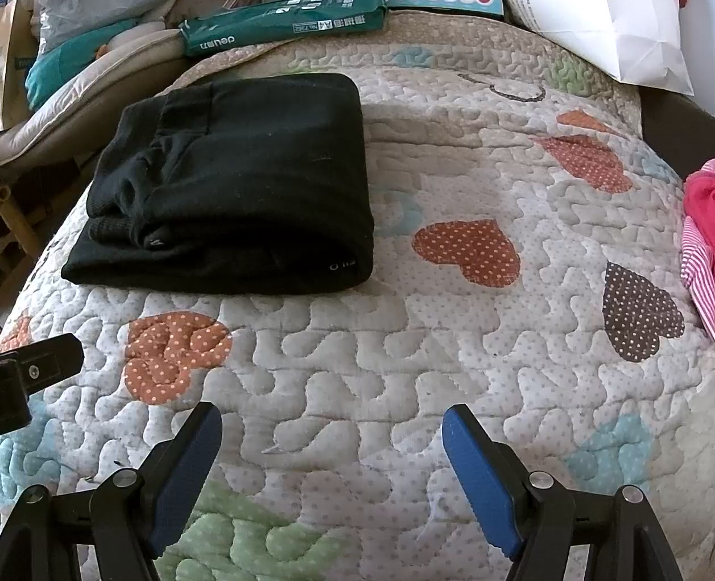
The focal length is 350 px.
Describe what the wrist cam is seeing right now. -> A folded black garment sits on a pale quilted cover with patches in several colours, some heart-shaped. Green packaging and bags are piled along the back, and pink fabric shows at the right edge. The dark gripper fingers are open in the foreground.
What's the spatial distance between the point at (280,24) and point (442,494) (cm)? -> approx. 56.5 centimetres
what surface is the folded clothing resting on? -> A pale quilted bedspread
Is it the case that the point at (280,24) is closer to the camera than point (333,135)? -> no
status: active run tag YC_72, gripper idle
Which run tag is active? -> The active run tag is YC_72.
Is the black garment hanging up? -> No, it's folded.
